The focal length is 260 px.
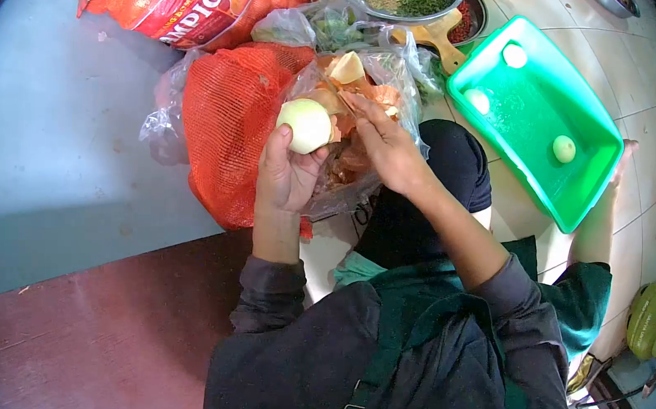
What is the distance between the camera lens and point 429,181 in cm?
26.0

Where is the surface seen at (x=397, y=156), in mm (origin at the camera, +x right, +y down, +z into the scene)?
(72, -51, 258)

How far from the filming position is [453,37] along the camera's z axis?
18.14 inches

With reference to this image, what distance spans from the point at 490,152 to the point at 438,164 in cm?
18.3

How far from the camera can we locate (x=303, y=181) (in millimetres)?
309

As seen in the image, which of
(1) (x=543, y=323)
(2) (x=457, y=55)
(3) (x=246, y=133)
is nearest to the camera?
(1) (x=543, y=323)

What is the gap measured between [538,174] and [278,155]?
1.817ft

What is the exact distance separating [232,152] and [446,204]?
0.29 m

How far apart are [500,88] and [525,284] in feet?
1.51

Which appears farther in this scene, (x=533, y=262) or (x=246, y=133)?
(x=533, y=262)

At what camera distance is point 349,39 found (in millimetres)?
461

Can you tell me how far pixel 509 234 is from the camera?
460mm

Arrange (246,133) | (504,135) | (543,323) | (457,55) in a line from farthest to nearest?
(504,135) → (457,55) → (246,133) → (543,323)

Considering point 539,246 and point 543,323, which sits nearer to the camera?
point 543,323

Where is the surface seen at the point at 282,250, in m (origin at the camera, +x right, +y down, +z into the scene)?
(-0.057, 0.058, 0.314)

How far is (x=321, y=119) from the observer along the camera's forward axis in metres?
0.27

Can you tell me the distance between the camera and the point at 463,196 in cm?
37.5

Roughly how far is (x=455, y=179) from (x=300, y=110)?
10.79 inches

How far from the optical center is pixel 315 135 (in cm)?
27.1

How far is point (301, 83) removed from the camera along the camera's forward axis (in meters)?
0.38

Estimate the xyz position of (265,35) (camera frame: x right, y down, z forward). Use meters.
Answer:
(-0.129, -0.353, 0.433)

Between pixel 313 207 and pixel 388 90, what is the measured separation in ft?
0.73
